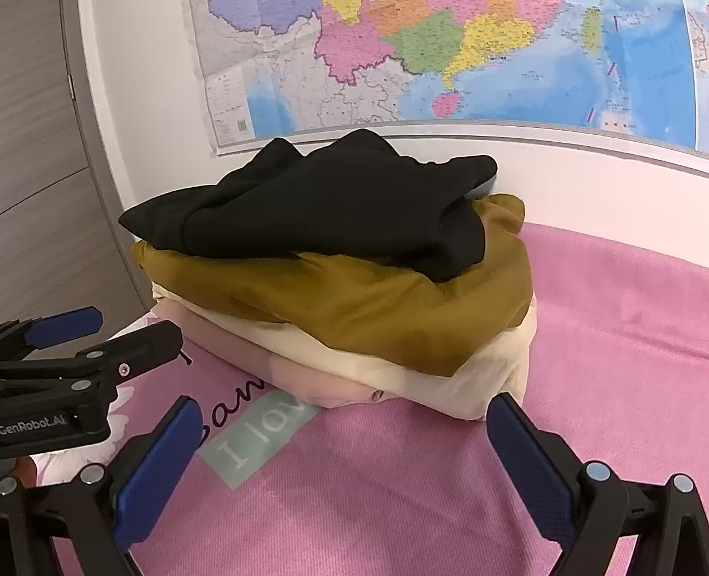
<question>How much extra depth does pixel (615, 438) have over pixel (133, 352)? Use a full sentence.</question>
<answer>Compared with pixel (133, 352), pixel (615, 438) is farther from the lens by 5.1 cm.</answer>
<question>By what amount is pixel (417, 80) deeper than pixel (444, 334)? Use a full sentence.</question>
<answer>Relative to pixel (444, 334), pixel (417, 80) is further back by 17.4 cm.</answer>
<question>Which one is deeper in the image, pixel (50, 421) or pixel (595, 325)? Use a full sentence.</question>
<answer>For pixel (595, 325) versus pixel (50, 421), the deeper object is pixel (595, 325).</answer>
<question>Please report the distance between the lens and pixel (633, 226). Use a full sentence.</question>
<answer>Pixel (633, 226) sits 28.1 cm from the camera.</answer>
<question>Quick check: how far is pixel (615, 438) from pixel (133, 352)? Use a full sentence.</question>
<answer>Pixel (615, 438) and pixel (133, 352) are 27.7 cm apart.</answer>
